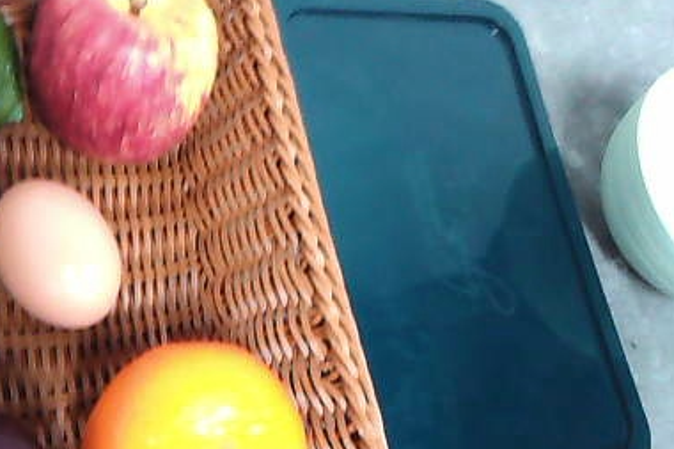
Does nudging the egg near (55,249) toward the right edge of the picture mean closing in on the orange near (188,407) sideways? -> yes
Passing an item from the spot of the egg near (55,249) to the spot of the orange near (188,407), which image direction does it move: right or left? -> right
